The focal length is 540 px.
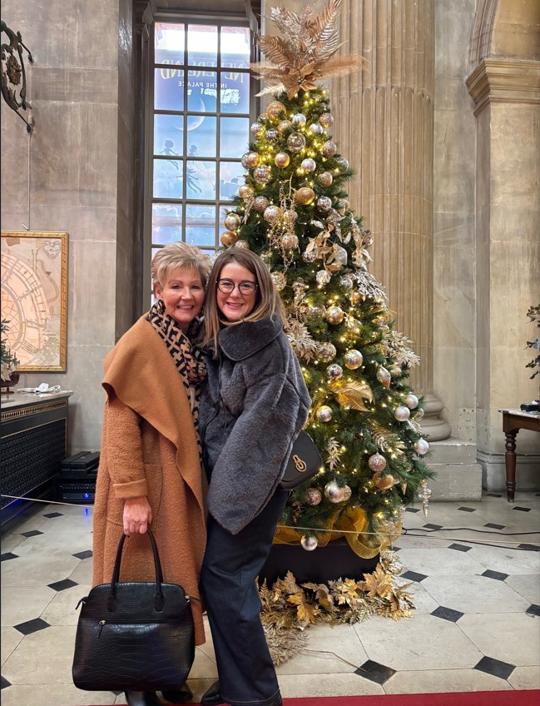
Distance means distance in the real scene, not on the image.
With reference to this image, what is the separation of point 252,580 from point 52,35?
23.5 ft

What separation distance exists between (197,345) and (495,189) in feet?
18.6

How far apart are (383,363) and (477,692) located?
171cm

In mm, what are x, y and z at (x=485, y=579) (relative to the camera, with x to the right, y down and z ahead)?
(1484, 1561, 3734)

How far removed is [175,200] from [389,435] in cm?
716

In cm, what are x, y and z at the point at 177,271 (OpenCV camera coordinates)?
(-34, -30, 202)

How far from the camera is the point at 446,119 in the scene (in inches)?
268

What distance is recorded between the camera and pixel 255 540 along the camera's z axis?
204 centimetres

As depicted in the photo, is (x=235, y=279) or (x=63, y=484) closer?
(x=235, y=279)

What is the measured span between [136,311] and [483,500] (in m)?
5.78

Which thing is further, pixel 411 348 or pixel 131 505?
pixel 411 348

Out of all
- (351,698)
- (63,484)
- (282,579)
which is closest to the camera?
(351,698)

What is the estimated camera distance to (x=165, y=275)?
2.04 metres

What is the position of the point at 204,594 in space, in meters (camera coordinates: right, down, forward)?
(-0.25, 0.92, 2.06)

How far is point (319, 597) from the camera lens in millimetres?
3111

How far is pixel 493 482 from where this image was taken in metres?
6.42

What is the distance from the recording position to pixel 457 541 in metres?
4.51

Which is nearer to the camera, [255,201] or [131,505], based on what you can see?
[131,505]

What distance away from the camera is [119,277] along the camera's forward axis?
7.01m

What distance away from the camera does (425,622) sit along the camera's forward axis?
3082 millimetres

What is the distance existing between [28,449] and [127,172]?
4.32 meters

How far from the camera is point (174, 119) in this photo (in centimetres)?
926

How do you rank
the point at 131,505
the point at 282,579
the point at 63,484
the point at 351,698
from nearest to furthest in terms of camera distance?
the point at 131,505 < the point at 351,698 < the point at 282,579 < the point at 63,484
